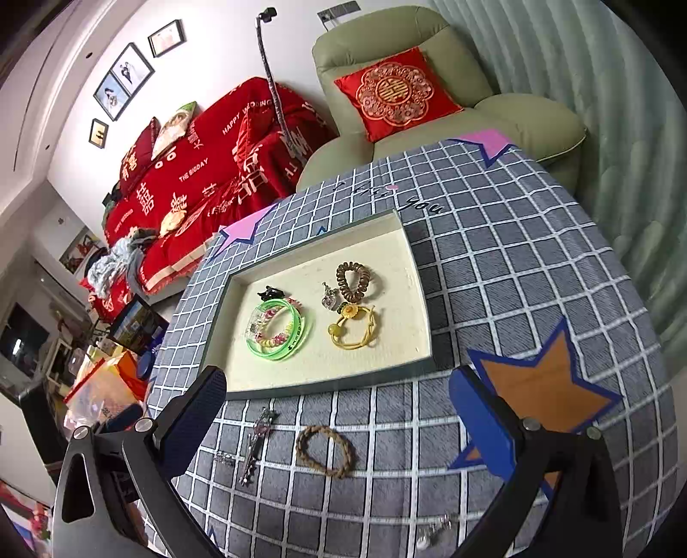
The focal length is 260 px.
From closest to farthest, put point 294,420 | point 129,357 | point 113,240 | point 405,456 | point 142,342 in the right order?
point 405,456
point 294,420
point 129,357
point 142,342
point 113,240

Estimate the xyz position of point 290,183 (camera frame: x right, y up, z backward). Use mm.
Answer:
(-179, 425, -954)

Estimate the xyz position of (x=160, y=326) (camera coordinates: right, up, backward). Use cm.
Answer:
(-56.0, -10.3, -70.5)

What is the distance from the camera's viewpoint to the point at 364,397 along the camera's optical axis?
0.760 ft

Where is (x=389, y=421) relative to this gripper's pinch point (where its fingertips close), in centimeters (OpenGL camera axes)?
(4.5, -7.4, -7.7)

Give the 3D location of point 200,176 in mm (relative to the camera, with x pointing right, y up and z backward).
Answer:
(-942, 814, -1528)

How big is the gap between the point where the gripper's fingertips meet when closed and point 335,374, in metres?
0.137

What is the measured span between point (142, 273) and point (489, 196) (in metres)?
1.967

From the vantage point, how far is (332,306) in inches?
12.22

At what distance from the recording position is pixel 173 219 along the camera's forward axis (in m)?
1.569

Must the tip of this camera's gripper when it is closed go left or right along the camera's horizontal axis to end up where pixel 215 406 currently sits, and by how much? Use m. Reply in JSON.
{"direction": "left", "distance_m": 0.052}

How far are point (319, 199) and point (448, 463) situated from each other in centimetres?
49.5

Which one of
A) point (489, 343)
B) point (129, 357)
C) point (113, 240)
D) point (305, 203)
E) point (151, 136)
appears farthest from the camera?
point (113, 240)

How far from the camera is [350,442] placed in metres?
0.210

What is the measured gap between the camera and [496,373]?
0.186m

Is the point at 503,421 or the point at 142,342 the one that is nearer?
the point at 503,421

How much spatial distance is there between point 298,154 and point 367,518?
3.583 feet

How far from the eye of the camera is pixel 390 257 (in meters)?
0.323

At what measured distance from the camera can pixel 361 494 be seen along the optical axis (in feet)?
0.571

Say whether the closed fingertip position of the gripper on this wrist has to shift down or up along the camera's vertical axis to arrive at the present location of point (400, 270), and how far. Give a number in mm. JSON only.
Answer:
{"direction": "up", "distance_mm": 64}

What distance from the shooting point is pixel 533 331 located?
188 mm

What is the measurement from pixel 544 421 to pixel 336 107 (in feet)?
4.311

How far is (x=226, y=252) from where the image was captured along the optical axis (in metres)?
0.578

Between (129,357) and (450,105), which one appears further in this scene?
(450,105)

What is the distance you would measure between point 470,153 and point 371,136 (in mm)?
646

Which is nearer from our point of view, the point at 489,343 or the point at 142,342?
the point at 489,343

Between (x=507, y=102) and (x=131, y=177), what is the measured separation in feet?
8.233
